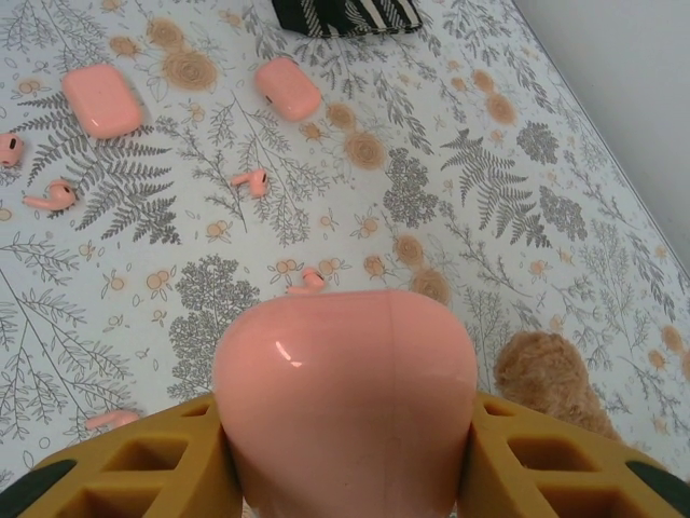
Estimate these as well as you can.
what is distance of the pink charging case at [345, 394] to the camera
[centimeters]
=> 6.2
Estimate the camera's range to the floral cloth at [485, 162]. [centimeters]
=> 45.8
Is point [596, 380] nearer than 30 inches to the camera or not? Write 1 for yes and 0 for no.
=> 1
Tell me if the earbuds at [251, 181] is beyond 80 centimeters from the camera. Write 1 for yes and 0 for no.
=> 0
